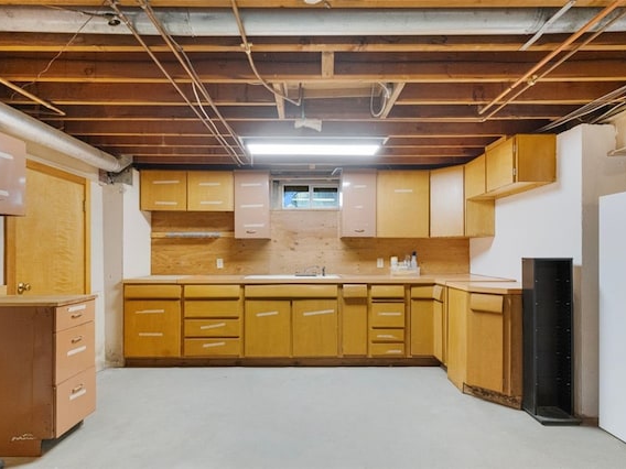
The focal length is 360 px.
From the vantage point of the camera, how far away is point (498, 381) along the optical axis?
9.42ft

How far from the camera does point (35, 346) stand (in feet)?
7.08

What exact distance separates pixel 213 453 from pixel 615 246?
9.30 ft

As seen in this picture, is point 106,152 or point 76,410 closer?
point 76,410

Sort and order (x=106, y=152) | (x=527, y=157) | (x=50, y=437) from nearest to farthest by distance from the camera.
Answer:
1. (x=50, y=437)
2. (x=527, y=157)
3. (x=106, y=152)

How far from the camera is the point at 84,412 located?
242cm

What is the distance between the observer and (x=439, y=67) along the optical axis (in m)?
2.09

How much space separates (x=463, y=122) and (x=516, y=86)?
0.78 m

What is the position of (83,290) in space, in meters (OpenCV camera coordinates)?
(-2.17, 0.53, 3.41)

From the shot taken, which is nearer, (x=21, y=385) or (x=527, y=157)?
(x=21, y=385)

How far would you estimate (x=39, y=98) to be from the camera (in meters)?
2.28

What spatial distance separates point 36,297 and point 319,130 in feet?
7.37

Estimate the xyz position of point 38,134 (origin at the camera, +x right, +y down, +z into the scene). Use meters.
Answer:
(-1.93, -0.70, 2.53)

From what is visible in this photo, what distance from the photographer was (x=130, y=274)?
387 centimetres

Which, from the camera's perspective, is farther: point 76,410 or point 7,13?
point 76,410

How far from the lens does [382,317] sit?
3780 mm

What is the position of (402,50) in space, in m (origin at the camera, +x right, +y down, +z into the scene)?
(0.45, -0.92, 1.82)

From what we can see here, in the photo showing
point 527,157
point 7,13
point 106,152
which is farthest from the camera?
point 106,152

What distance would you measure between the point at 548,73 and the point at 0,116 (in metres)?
3.24

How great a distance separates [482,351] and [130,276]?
3.46 m

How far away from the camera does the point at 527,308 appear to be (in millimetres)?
2802

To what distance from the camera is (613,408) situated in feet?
7.85

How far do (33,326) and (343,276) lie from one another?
2774 millimetres
